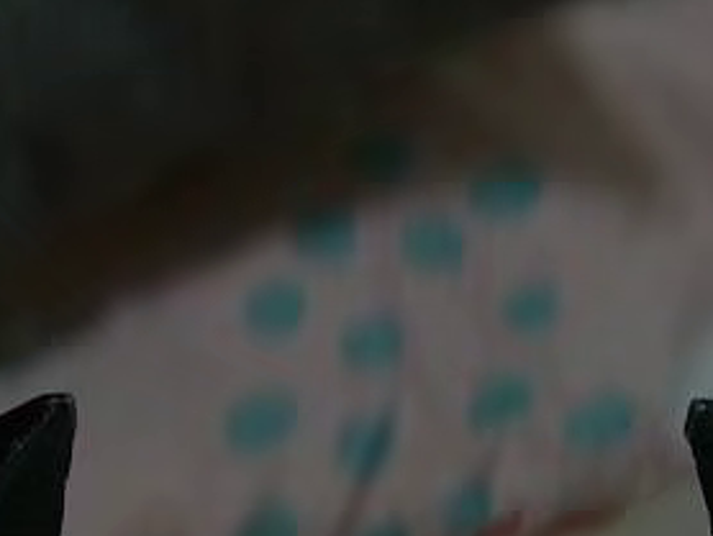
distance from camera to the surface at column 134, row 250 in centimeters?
It's roughly 20.2 cm from the lens.
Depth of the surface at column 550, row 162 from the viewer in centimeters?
Around 21.6 cm.
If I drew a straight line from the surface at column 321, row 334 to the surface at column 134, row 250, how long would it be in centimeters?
About 4.1 cm.
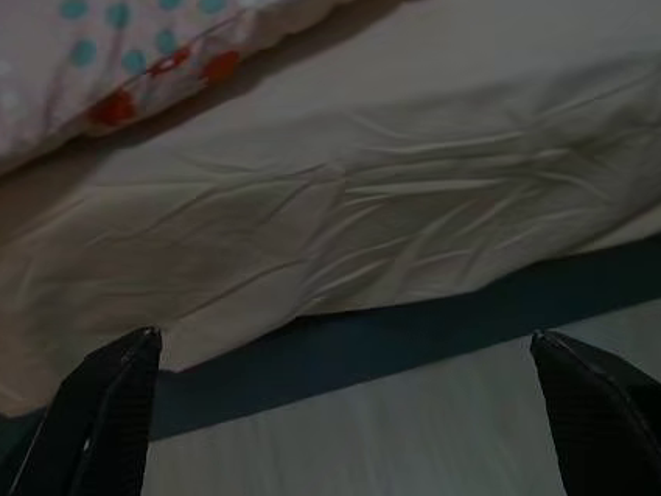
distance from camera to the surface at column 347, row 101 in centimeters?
It's roughly 41.1 cm from the lens.
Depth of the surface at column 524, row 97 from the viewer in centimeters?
Around 43.8 cm.
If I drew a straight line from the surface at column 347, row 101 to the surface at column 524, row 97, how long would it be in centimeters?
About 12.4 cm.
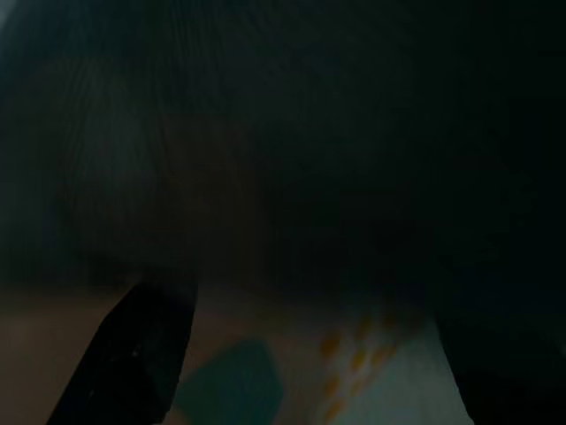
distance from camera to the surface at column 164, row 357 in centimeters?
It's roughly 7.3 cm from the lens.
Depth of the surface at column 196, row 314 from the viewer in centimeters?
Around 8.3 cm.
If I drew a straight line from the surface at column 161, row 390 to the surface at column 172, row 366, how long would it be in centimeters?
About 0.5 cm.
